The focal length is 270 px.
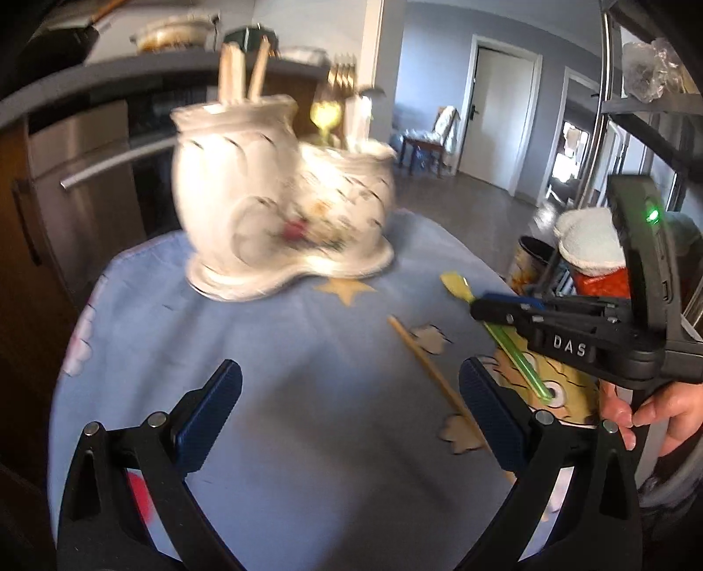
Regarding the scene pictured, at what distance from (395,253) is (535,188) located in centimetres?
363.4

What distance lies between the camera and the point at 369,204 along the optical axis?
0.185m

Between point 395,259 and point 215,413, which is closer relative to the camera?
point 215,413

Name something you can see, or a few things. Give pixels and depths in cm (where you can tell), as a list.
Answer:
- oven (88, 176)
- tulip-headed spoon (457, 286): 21.1 cm
- single wooden chopstick (431, 369): 17.4 cm
- white ceramic double-pot holder (281, 211): 16.7 cm

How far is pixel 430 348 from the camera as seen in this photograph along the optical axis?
19.2 centimetres

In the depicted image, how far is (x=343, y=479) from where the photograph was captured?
0.113 meters

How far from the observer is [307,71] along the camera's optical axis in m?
0.597

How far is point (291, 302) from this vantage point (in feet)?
0.704

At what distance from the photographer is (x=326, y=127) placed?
20.6 centimetres

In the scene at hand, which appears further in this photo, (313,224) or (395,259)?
(395,259)

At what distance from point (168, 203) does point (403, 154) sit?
307.8 cm

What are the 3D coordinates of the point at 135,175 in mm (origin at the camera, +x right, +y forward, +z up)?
(-394, 353, 210)

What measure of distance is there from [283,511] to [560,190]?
4775 millimetres

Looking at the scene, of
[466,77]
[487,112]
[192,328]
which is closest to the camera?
[192,328]

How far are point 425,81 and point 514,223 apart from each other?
85.80 inches

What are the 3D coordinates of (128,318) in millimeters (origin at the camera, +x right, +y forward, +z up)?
(-178, 165, -25)

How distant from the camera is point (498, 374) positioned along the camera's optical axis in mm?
174

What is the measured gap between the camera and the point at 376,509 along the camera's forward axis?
0.100m
